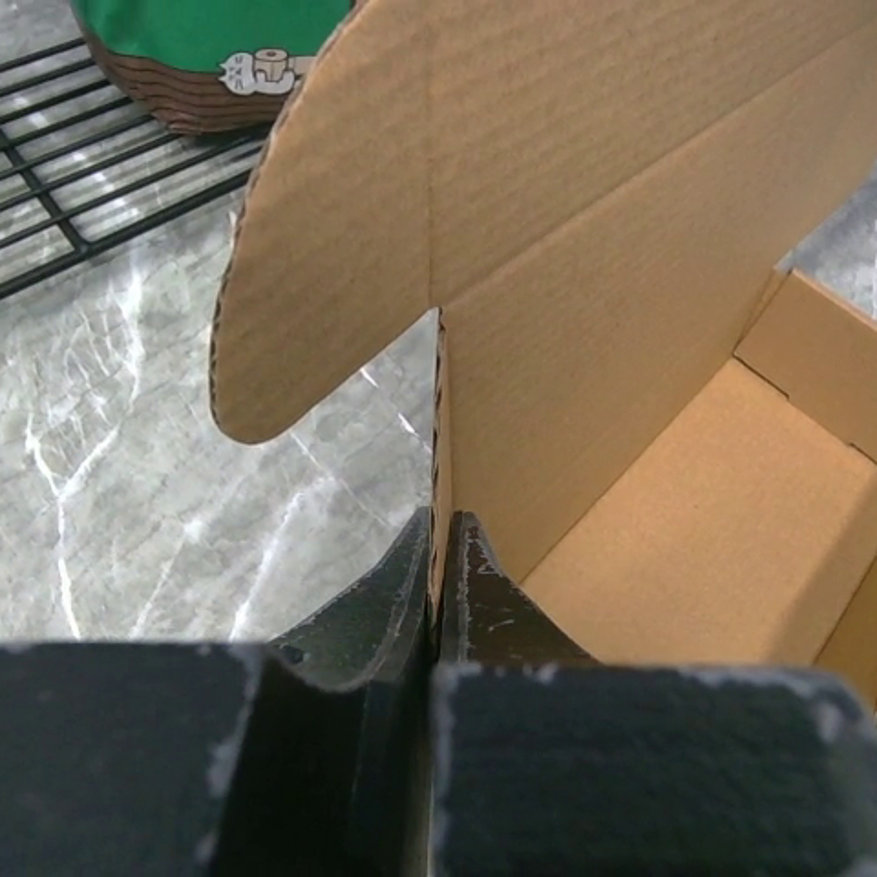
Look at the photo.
### In a list sorted by increasing x-coordinate, would an object exactly at the image centre come after or before the box at column 713, row 470?
before

### If every pixel's y were replaced by height minus y, which side would the box at column 713, row 470 land on, left or right?
right

